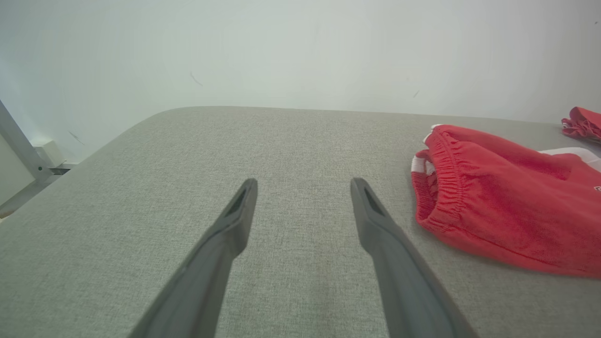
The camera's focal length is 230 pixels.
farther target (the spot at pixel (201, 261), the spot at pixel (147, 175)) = The spot at pixel (147, 175)
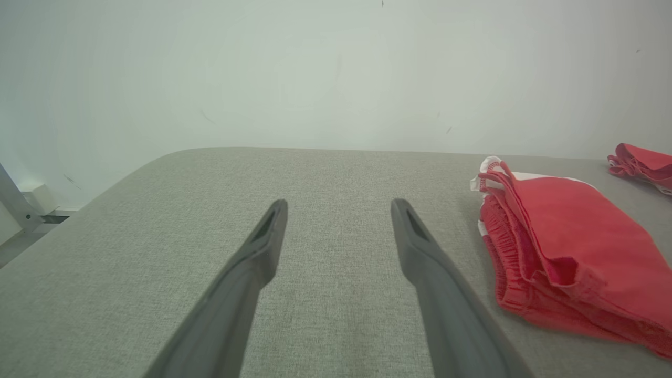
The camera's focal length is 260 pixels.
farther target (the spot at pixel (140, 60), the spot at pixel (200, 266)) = The spot at pixel (140, 60)
